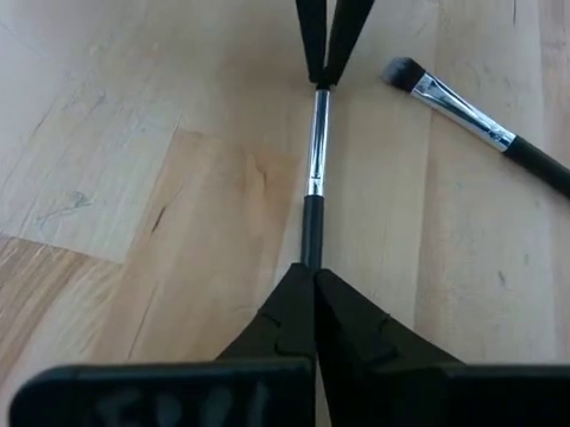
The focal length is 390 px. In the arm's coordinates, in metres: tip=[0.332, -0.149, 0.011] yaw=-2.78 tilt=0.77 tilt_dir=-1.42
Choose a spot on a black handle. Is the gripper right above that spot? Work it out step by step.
Black handle: at (309, 242)
Where the gripper would land: (315, 284)
Error right in the image: about -0.002 m
Error up in the image: about 0.011 m
Image right, in the arm's axes = (cos(yaw), sin(yaw)) = (cos(-2.78), sin(-2.78)) = (-0.935, -0.354)
Image up, in the arm's axes = (-sin(yaw), cos(yaw)) = (0.354, -0.935)
Move = error right * image right + error up * image up = -0.002 * (-0.935, -0.354) + 0.011 * (0.354, -0.935) = (0.006, -0.010) m
Goal = tip + move = (0.332, -0.149) + (0.006, -0.010) = (0.338, -0.159) m
Length of the move = sqrt(0.006^2 + (-0.010)^2) = 0.012 m
Lined up (within 0.02 m)? 0.012 < 0.02, so yes
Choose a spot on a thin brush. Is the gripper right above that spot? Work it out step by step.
Thin brush: at (312, 154)
Where the gripper would land: (315, 284)
Error right in the image: about 0.000 m
Error up in the image: about 0.043 m
Image right, in the arm's axes = (cos(yaw), sin(yaw)) = (cos(-2.78), sin(-2.78)) = (-0.935, -0.354)
Image up, in the arm's axes = (-sin(yaw), cos(yaw)) = (0.354, -0.935)
Move = error right * image right + error up * image up = 0.000 * (-0.935, -0.354) + 0.043 * (0.354, -0.935) = (0.015, -0.040) m
Goal = tip + move = (0.332, -0.149) + (0.015, -0.040) = (0.347, -0.189) m
Length of the move = sqrt(0.015^2 + (-0.040)^2) = 0.043 m
Lined up (within 0.02 m)? 0.043 >= 0.02, so no
